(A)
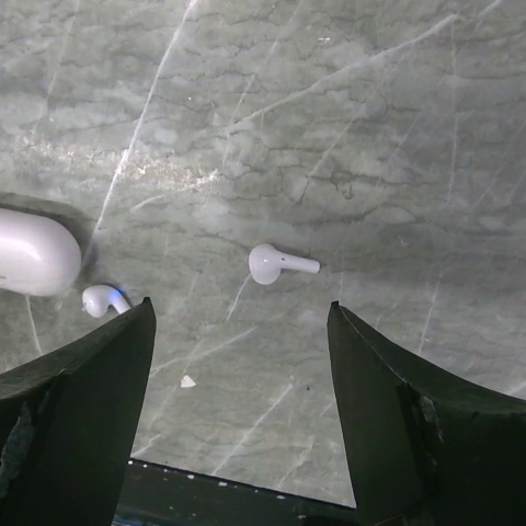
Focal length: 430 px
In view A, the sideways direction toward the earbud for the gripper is left.
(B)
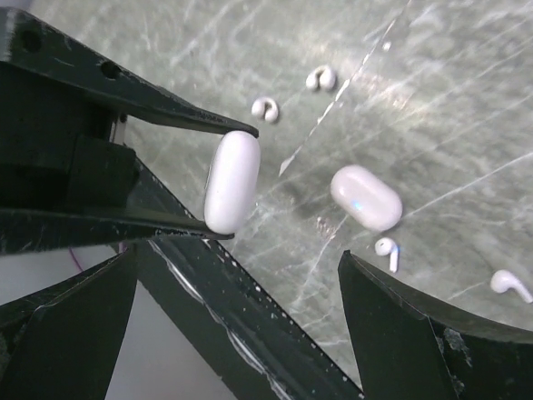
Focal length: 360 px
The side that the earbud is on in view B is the right.
